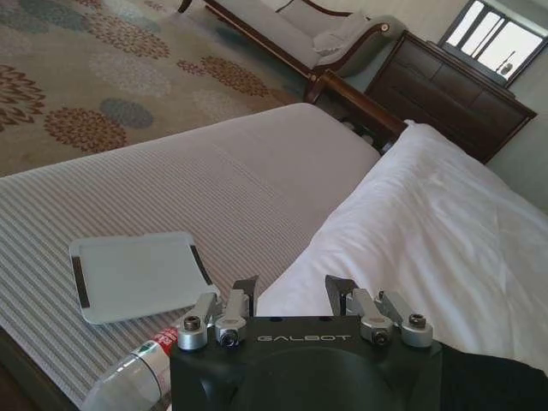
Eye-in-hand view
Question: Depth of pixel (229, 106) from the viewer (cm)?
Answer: The depth of pixel (229, 106) is 215.9 centimeters.

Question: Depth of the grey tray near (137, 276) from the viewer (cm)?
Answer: The depth of the grey tray near (137, 276) is 49.7 centimeters.

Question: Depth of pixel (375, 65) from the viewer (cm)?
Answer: The depth of pixel (375, 65) is 303.6 centimeters.

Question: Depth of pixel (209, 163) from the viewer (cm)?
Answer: The depth of pixel (209, 163) is 80.6 centimeters.

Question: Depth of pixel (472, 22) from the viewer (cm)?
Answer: The depth of pixel (472, 22) is 271.4 centimeters.

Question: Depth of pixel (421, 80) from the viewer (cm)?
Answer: The depth of pixel (421, 80) is 264.7 centimeters.

